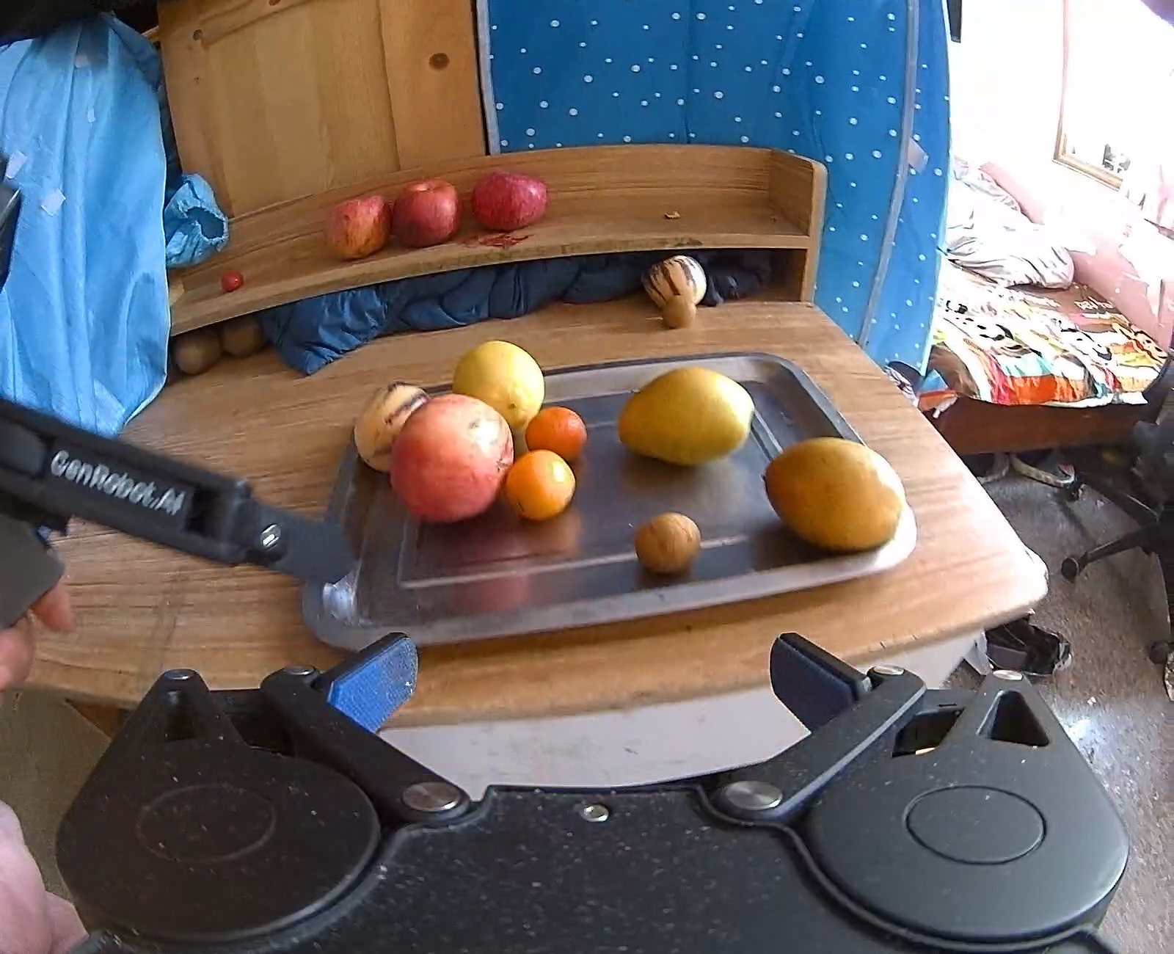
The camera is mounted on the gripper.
If I want a cropped picture showing the small brown round fruit at pixel [670, 538] without the red apple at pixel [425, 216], should I cut from the left or right side? Answer: left
Which of the red apple or the small brown round fruit at pixel [670, 538] could a straight wire from the camera reach using the shorter length? Answer: the small brown round fruit
True or false: the small brown round fruit at pixel [670, 538] is not smaller than the red apple in real life? Answer: false
In a mirror-image copy of this photo, is the small brown round fruit at pixel [670, 538] to the left or right of the red apple? Answer: left
Viewed upside down, would the small brown round fruit at pixel [670, 538] look higher in the photo than the red apple? Answer: yes
Stretching a string straight from the camera to each, which of the red apple or the small brown round fruit at pixel [670, 538] needs less string? Answer: the small brown round fruit
